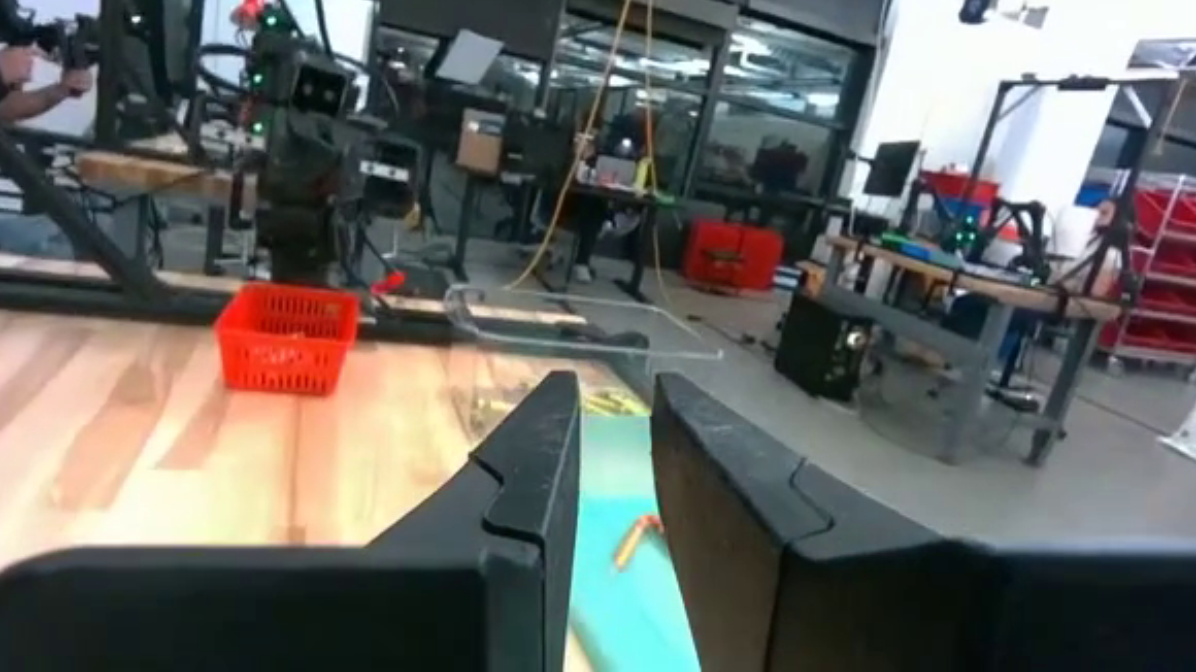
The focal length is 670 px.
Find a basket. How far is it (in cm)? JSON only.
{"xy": [295, 359], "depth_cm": 57.2}
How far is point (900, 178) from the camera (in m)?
3.864
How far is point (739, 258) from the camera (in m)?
5.660
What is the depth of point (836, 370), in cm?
349.1
